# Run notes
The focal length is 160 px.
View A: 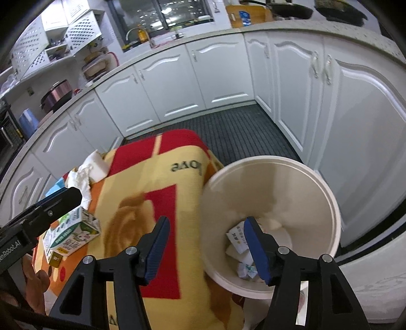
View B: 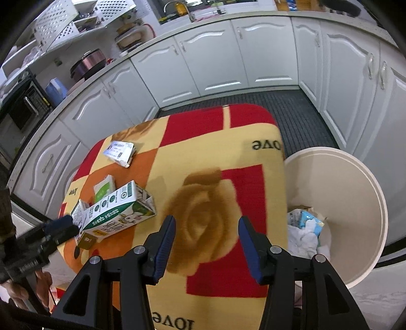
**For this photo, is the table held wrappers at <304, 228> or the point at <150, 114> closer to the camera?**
The table held wrappers at <304, 228>

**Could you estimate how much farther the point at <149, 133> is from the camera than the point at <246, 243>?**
Approximately 240 millimetres

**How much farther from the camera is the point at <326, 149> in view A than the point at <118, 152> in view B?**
170 millimetres

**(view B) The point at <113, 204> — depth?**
Approximately 173 millimetres

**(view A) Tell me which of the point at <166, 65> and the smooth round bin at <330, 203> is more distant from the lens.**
The point at <166, 65>

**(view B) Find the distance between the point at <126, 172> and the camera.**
Approximately 282 millimetres

